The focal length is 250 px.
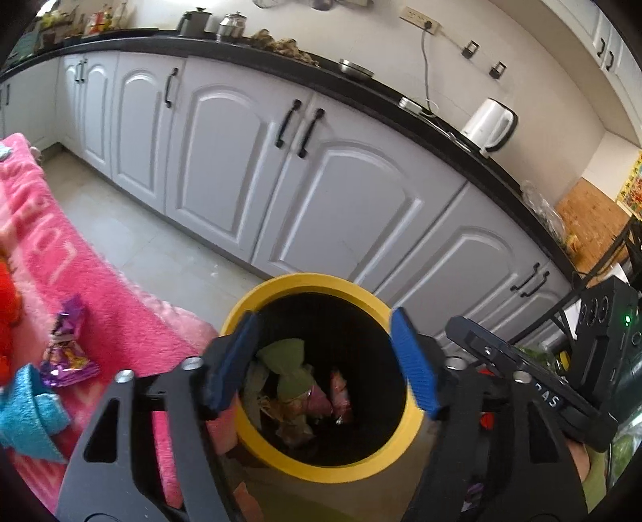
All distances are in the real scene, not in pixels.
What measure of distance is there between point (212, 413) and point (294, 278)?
269 millimetres

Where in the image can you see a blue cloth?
[28, 409]

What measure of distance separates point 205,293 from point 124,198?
662mm

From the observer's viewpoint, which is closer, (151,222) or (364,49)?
(364,49)

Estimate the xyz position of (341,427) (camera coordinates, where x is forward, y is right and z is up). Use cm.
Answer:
(36.8, 3.7, -31.0)

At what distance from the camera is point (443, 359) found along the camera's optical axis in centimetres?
7.8

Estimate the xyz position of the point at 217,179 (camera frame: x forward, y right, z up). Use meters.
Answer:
(0.664, -0.309, 0.226)

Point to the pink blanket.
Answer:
[80,281]

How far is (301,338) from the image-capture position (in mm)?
431

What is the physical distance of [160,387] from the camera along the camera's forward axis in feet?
0.207

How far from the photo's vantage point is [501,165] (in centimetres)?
85.8

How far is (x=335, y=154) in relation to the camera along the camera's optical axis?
537 mm

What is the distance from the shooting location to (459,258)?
1.983 ft

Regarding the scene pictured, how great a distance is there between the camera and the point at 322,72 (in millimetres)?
408

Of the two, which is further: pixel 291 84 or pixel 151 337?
pixel 291 84

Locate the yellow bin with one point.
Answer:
(321, 461)

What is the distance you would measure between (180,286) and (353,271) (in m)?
0.608

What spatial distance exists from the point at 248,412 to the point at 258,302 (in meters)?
0.227

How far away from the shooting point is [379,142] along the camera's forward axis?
491mm

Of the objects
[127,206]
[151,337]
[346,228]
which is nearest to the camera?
[151,337]

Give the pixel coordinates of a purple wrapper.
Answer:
(66, 353)
